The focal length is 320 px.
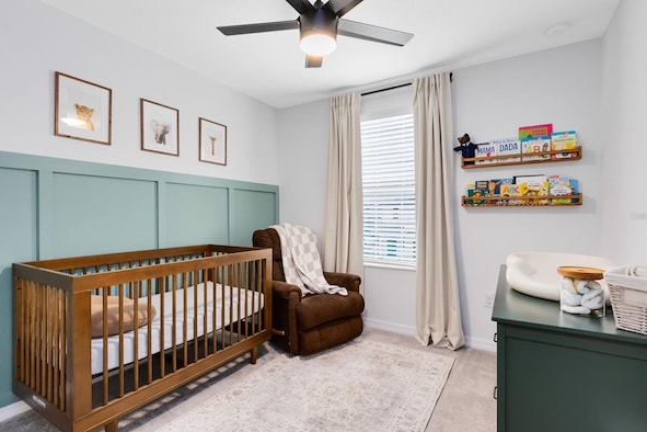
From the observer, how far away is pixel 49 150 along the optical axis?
1975mm

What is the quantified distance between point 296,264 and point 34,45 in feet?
7.84

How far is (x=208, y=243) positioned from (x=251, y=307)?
90 centimetres

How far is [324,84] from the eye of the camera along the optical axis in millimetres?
3223

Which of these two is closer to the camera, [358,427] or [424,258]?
[358,427]

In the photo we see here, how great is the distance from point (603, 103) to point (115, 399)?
3.56 metres

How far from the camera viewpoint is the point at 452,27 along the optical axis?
2.24 meters

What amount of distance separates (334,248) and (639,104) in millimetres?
2502

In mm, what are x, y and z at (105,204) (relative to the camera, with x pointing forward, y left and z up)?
(2250, 1544, 82)

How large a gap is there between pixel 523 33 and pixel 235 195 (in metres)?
2.80

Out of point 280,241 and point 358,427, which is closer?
point 358,427

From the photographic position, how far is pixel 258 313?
8.44 feet

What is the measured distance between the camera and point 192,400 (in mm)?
1996

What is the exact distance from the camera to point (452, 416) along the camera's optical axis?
6.10ft

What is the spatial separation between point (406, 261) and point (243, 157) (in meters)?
2.03

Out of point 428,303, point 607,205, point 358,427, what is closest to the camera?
point 358,427

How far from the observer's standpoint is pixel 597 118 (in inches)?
94.1

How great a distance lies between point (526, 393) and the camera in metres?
0.89

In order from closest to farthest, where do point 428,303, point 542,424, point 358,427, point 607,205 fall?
point 542,424 < point 358,427 < point 607,205 < point 428,303

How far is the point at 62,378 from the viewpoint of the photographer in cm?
145

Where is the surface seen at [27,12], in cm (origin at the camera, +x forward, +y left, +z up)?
(187, 174, 120)

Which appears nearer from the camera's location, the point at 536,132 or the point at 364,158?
the point at 536,132

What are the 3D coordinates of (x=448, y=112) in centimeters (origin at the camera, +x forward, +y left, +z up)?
(286, -111, 92)
